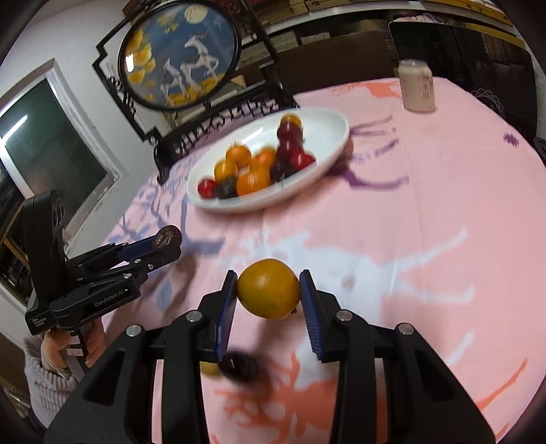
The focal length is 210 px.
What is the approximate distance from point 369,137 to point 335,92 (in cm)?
28.0

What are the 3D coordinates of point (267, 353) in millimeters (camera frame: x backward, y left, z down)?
(-134, 2, 97)

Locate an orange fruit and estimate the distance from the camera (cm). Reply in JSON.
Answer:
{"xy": [269, 289], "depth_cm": 10.7}

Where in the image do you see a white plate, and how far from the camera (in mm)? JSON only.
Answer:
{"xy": [324, 130], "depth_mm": 293}

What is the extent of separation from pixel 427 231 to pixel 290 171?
5.62 inches

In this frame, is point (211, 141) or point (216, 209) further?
point (211, 141)

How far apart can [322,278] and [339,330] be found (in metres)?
0.09

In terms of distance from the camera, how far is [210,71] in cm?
37.9

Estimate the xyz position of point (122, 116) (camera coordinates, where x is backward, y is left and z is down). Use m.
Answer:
(-1.005, 0.984, -0.712)

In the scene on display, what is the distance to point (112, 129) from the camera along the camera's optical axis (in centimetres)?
97.7

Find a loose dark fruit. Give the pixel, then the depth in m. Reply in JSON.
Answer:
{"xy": [241, 367], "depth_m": 0.113}

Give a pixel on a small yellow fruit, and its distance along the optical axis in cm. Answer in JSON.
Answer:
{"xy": [209, 368], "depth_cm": 12.8}

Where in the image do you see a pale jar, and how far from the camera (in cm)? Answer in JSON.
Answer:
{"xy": [417, 85], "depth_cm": 22.1}

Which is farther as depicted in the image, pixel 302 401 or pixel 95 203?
pixel 95 203

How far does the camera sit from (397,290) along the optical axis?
0.409 feet

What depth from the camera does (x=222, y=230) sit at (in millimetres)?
250

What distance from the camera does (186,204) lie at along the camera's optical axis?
1.090 ft

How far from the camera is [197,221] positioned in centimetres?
28.8

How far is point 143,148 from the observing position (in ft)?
3.93

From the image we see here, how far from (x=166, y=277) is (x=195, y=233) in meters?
0.07

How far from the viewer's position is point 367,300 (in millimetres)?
131

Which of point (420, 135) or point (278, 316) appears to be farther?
point (420, 135)
